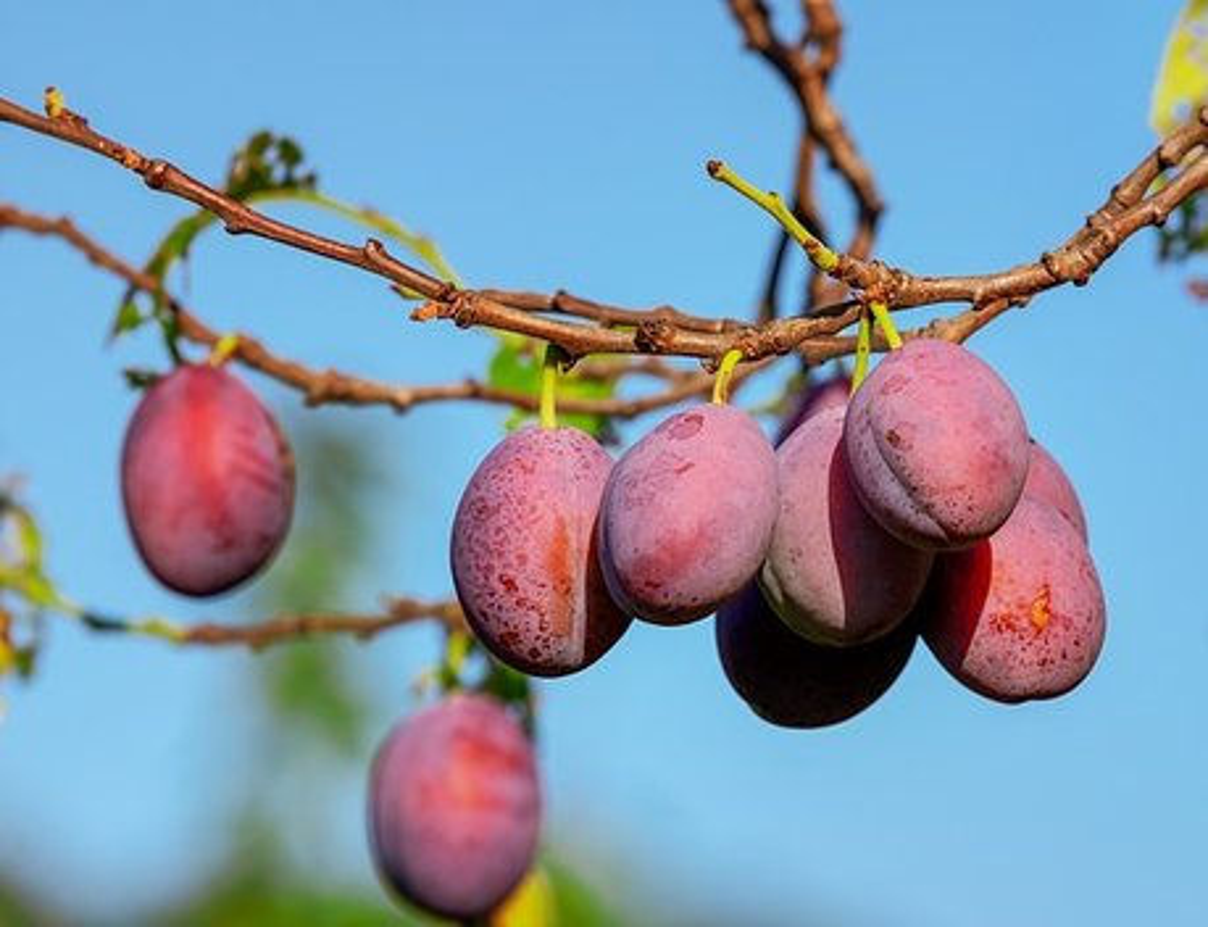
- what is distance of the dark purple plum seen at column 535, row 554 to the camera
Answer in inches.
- About 25.3 inches
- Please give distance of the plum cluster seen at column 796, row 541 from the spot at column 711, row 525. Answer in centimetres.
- About 2.2 centimetres
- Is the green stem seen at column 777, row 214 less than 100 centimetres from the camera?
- Yes
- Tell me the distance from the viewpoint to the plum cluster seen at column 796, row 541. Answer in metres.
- About 0.633 metres
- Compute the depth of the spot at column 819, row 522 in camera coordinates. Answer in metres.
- About 0.633 metres
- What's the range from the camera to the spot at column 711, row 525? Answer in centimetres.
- About 61.8 centimetres
